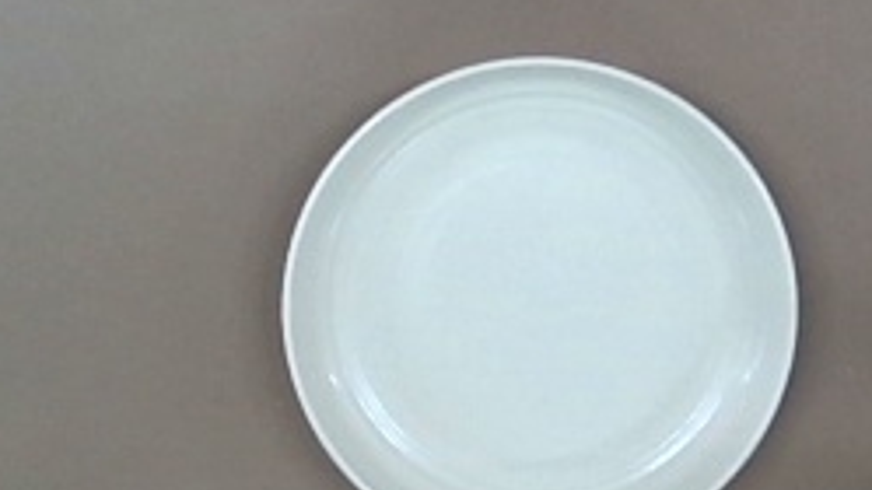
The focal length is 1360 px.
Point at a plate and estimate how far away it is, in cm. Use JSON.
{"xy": [537, 306], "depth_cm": 54.0}
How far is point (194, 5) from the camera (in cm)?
53.1
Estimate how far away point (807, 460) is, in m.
0.56
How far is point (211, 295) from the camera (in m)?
0.55
